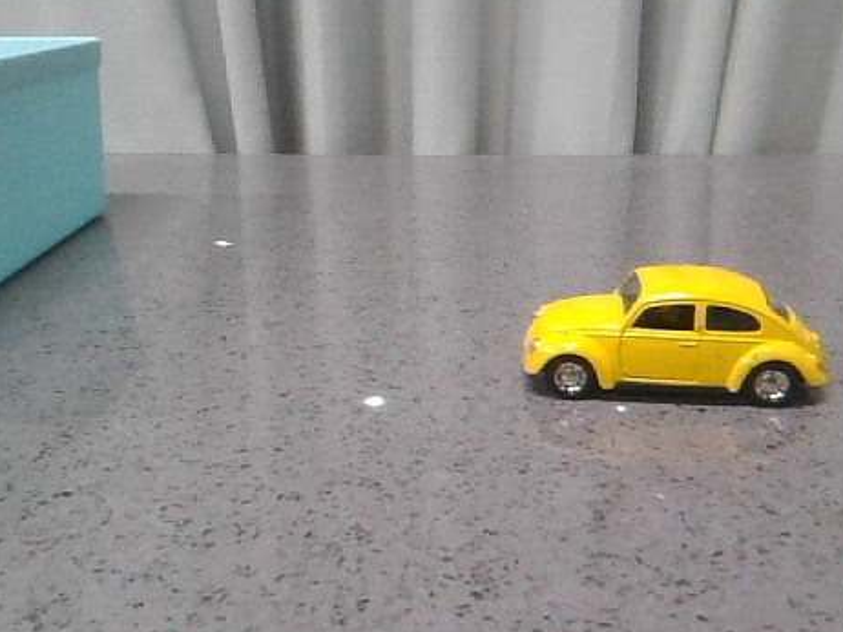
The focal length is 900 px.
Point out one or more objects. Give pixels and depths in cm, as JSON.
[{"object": "yellow toy beetle car", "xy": [718, 327], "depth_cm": 30.4}, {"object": "white pleated curtain", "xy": [207, 52], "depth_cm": 79.1}]
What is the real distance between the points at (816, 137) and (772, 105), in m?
0.081
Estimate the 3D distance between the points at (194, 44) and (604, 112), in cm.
36.2
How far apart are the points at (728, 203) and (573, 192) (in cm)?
13.3
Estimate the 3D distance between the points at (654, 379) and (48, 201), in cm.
34.0
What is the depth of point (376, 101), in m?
0.820
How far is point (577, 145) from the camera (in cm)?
75.0
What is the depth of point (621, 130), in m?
0.741
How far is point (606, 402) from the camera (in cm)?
31.3
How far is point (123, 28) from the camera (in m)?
0.707
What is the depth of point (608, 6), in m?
0.707
